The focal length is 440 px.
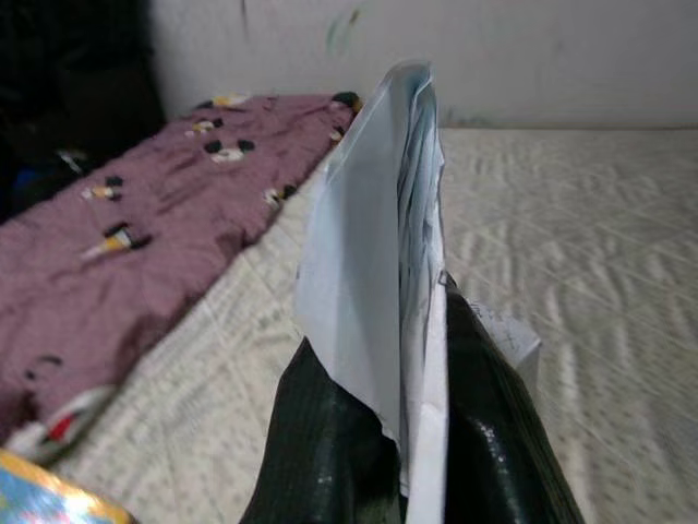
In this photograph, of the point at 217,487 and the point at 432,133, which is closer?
the point at 432,133

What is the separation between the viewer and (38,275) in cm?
77.3

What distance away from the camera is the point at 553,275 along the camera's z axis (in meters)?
0.655

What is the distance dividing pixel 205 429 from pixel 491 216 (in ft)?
1.964

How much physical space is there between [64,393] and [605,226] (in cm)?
83.7

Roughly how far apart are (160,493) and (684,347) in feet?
1.974

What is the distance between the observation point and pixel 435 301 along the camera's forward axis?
0.224ft

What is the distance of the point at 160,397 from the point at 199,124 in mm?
1006

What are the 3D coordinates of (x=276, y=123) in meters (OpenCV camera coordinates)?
(-0.205, -0.390, 1.285)

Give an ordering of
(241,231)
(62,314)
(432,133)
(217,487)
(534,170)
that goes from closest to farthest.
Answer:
(432,133)
(217,487)
(62,314)
(241,231)
(534,170)

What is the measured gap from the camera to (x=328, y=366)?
63 mm

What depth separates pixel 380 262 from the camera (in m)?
0.069

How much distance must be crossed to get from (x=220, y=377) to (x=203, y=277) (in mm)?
216

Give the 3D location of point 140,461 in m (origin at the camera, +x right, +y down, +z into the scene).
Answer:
(-0.217, 0.213, 0.464)

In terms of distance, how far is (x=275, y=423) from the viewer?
61 mm

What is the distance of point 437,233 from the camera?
8.0 cm

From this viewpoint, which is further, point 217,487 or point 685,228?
point 685,228

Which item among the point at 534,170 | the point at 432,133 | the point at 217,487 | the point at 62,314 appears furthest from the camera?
the point at 534,170

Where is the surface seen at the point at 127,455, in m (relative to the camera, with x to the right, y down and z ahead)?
(-0.234, 0.211, 0.472)

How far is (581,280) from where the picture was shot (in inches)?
25.27

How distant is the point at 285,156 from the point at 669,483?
3.151 ft

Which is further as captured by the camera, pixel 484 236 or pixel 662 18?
pixel 662 18

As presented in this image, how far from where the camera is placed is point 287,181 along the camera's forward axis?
0.990m
